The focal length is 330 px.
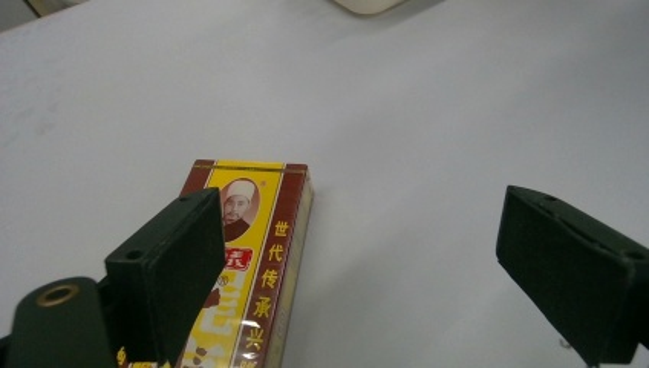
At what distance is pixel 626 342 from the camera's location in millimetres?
62

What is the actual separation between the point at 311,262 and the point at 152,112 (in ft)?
0.527

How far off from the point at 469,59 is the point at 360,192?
132 mm

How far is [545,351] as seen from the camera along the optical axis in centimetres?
12.5

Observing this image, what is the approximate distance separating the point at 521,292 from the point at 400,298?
5.0cm

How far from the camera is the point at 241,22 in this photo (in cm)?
28.6

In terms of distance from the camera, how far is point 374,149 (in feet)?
0.624

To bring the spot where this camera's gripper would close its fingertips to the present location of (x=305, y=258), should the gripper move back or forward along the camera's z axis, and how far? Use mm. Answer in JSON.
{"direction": "forward", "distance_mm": 43}

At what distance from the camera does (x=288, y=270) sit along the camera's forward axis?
0.135m

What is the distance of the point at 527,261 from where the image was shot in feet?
0.270

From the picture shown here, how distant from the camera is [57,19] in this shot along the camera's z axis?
323 mm

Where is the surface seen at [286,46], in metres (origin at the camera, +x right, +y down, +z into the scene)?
(-0.030, -0.107, 0.258)

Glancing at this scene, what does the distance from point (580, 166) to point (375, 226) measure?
0.112 meters

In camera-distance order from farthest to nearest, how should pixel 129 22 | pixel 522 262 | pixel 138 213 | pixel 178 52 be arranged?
pixel 129 22 > pixel 178 52 > pixel 138 213 > pixel 522 262

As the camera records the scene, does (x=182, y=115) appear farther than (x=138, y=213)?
Yes

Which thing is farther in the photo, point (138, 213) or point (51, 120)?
point (51, 120)

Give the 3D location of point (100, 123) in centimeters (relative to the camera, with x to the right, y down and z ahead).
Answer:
(-15.6, -4.2, 22.8)

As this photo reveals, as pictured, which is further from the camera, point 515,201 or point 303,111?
point 303,111

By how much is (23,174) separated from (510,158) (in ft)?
0.953

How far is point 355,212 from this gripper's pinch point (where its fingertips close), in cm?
5.6

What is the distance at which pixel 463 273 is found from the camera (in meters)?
0.145

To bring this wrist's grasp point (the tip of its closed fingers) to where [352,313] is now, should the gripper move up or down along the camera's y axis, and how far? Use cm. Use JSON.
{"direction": "down", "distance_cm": 4.7}

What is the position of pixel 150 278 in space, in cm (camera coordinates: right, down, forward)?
(-3.3, 1.8, 6.2)

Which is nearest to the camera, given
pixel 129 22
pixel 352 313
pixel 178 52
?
pixel 352 313

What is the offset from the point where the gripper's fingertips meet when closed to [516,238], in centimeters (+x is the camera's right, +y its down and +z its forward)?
(4.0, 0.7, -2.8)

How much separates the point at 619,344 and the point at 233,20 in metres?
0.316

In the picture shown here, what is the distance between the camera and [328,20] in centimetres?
27.3
